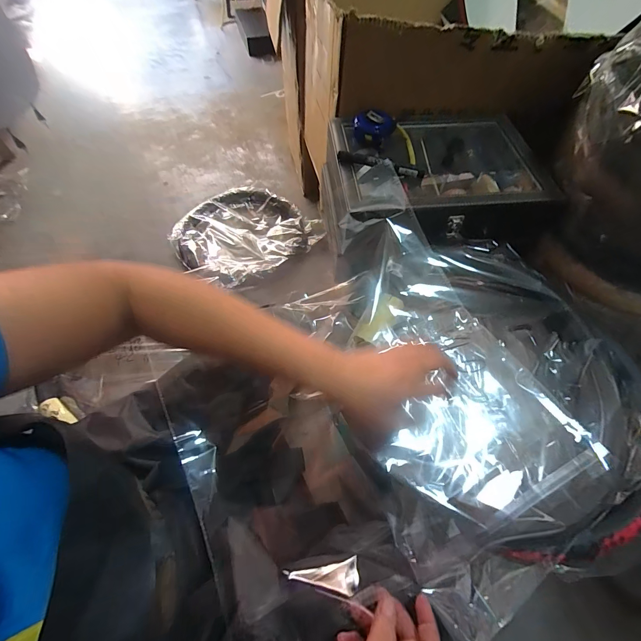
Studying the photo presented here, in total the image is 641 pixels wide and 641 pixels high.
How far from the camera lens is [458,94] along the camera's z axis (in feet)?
1.93

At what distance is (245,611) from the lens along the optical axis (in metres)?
0.32

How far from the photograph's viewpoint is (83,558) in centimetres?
21.2

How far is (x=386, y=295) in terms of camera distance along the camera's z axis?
49.2cm

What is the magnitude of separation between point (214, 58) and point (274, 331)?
2119 mm

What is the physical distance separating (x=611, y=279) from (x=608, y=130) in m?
0.21

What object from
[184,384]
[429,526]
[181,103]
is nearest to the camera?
[429,526]

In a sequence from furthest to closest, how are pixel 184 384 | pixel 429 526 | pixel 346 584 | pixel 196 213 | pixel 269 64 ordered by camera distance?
pixel 269 64
pixel 196 213
pixel 184 384
pixel 429 526
pixel 346 584

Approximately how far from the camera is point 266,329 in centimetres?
30.2

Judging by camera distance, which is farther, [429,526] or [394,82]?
[394,82]

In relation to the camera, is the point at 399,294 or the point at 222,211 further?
the point at 222,211

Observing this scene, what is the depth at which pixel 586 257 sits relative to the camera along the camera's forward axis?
1.684 feet

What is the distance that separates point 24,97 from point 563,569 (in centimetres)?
181.4

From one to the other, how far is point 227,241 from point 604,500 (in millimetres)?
1081

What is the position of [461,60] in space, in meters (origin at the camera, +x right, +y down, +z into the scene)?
(0.232, -0.428, 0.536)

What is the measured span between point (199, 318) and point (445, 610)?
356 millimetres

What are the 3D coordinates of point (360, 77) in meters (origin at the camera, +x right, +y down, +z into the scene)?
(0.068, -0.419, 0.562)

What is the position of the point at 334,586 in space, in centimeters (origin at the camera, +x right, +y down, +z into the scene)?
(1.4, 25.7, 31.5)

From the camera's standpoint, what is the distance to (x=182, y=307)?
0.929 feet

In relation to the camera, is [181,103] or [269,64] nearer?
[181,103]

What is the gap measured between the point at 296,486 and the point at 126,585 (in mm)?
233

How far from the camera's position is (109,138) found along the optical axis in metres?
1.39

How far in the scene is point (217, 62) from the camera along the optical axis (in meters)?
1.77
